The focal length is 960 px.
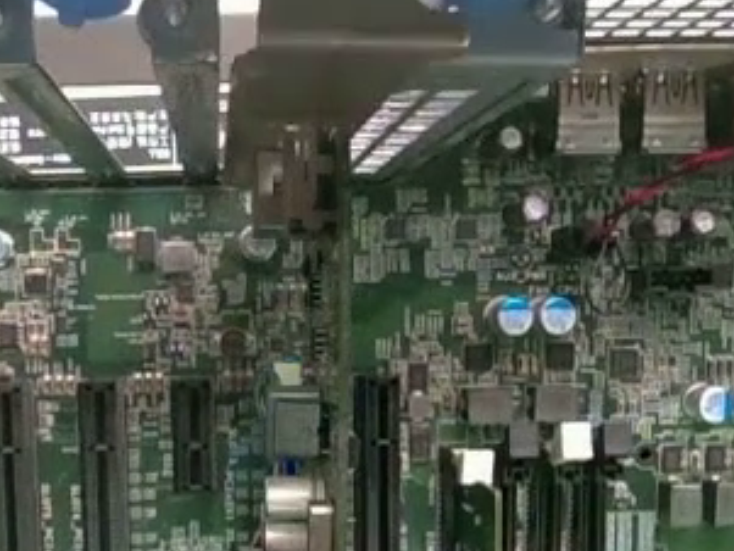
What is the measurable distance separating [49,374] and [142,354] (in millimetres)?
21

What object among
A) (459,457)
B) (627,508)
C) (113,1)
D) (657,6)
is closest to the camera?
(113,1)

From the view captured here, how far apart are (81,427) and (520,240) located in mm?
107

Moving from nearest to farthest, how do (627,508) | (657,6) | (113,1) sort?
(113,1) < (657,6) < (627,508)

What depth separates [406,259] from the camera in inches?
8.69

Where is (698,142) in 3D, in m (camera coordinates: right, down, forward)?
(0.068, -0.027, 0.214)

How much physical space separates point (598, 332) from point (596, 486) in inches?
1.38

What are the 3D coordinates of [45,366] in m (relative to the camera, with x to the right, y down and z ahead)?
(-0.072, 0.020, 0.207)

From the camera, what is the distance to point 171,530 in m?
0.210

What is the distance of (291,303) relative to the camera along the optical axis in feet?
0.712

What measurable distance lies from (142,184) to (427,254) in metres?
0.066

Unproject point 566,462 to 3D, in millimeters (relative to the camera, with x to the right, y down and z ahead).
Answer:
(42, 40, 209)

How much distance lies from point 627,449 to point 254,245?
9.0 cm

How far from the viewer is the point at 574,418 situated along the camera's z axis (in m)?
0.220

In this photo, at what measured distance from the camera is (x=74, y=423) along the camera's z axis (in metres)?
0.207

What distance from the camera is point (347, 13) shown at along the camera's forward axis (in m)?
0.101

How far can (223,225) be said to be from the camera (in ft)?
0.704

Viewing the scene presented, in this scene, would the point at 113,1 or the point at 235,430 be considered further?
the point at 235,430

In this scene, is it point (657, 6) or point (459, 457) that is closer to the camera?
point (657, 6)

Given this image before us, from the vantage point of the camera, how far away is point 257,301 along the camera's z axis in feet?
0.707

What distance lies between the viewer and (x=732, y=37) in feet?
0.631

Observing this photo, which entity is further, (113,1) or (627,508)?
(627,508)

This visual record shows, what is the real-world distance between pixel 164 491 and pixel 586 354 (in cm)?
10.1
